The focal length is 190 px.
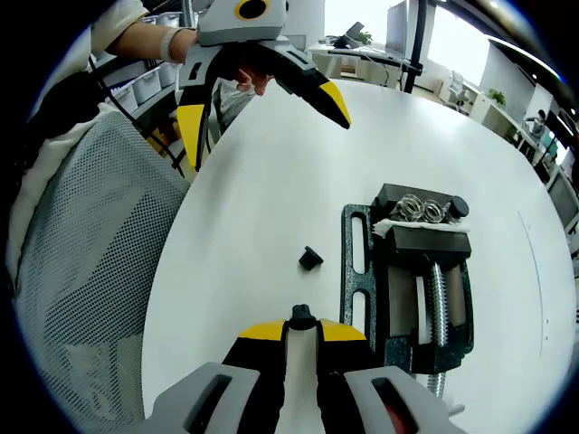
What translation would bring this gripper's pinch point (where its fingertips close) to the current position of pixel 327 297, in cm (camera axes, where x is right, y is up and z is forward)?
(2.0, 0.8, 1.8)

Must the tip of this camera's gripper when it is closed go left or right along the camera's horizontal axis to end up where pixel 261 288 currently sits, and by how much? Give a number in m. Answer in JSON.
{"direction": "left", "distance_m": 0.034}

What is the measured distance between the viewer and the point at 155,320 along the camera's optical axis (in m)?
0.130

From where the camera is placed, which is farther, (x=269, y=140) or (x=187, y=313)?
(x=269, y=140)

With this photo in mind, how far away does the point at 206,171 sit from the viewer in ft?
0.735

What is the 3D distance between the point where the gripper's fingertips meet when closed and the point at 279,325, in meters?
0.032

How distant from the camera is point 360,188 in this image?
19.8 cm

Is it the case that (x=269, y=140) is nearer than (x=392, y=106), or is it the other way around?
(x=269, y=140)

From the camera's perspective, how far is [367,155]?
0.747 feet

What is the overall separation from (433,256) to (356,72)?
3881 millimetres

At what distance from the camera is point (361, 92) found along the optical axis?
371 millimetres

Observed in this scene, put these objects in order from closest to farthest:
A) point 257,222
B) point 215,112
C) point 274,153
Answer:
1. point 257,222
2. point 274,153
3. point 215,112

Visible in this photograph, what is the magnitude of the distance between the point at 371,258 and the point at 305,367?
103mm

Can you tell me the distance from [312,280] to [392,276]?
0.206ft

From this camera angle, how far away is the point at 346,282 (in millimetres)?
144

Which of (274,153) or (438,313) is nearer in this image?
(438,313)

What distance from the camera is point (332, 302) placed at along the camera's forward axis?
0.141 m

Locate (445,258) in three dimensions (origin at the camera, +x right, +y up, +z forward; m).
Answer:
(0.114, -0.022, 0.114)

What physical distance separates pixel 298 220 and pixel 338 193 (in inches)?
2.13

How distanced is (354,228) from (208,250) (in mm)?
138

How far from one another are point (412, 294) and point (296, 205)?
0.433 feet

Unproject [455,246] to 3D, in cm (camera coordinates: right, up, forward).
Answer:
(12.3, -1.4, 11.2)

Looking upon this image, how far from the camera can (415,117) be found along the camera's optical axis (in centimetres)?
31.0

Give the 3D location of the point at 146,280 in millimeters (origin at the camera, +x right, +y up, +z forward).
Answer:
(-185, -63, 174)

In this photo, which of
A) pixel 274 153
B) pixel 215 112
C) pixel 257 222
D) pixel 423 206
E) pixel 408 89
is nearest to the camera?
pixel 423 206

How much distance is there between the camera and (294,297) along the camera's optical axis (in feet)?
0.473

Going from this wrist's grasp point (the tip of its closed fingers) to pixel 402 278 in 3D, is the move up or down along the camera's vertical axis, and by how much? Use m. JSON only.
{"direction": "up", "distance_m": 0.026}
